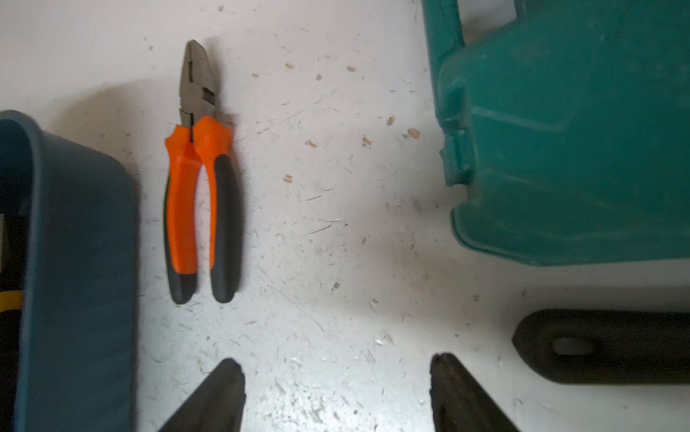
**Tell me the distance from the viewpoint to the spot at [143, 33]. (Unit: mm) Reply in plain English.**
The camera is separated from the spot at [143, 33] by 232 millimetres.

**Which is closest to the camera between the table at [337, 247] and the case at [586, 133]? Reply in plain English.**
Of the table at [337, 247] and the case at [586, 133], the camera is closer to the case.

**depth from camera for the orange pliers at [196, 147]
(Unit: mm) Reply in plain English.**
From the lens, the orange pliers at [196, 147] is about 177 millimetres away.

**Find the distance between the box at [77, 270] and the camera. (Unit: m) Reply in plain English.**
The z-distance from the camera to the box at [77, 270] is 0.167 metres.

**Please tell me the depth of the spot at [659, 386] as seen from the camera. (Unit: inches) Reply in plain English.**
Looking through the camera, the spot at [659, 386] is about 4.9 inches away.

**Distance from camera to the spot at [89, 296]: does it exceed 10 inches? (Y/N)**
N

